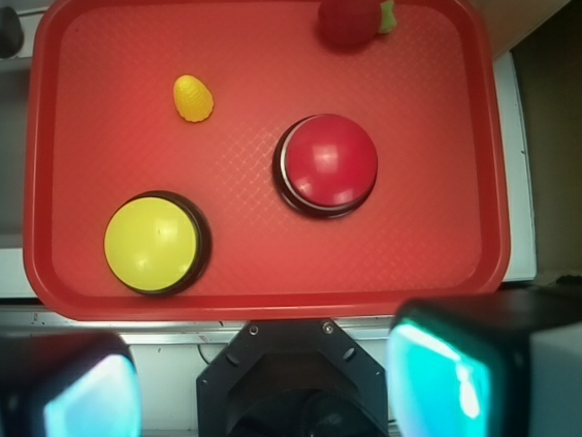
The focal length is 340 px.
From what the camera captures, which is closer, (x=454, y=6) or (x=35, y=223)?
(x=35, y=223)

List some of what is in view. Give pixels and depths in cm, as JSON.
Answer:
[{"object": "small yellow corn-shaped toy", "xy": [193, 99], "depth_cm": 26.5}, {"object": "red tray", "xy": [262, 38], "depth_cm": 30.6}, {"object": "red button", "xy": [330, 164], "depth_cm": 26.5}, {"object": "tabletop", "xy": [164, 379], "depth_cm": 27.2}, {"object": "yellow button", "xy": [154, 244], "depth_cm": 24.4}, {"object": "fuzzy red ball toy", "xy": [350, 19], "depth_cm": 28.7}]

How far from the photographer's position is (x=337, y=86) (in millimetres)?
309

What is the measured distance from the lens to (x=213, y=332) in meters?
0.279

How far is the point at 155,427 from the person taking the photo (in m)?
0.268

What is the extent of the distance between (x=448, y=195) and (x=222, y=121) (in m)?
0.211

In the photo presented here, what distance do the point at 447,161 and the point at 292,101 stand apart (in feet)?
0.489

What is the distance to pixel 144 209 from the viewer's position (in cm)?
24.8

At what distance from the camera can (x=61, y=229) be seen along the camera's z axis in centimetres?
27.5

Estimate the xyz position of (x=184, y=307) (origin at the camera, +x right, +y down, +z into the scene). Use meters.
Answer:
(-0.086, 0.072, 0.268)

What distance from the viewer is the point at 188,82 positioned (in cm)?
25.5

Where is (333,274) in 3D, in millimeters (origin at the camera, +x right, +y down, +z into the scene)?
(37, 48, 294)

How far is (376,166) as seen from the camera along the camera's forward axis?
28.0 centimetres

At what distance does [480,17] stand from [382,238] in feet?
0.760

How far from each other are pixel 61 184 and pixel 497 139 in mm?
385

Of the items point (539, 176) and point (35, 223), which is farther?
point (539, 176)

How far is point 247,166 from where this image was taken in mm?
295
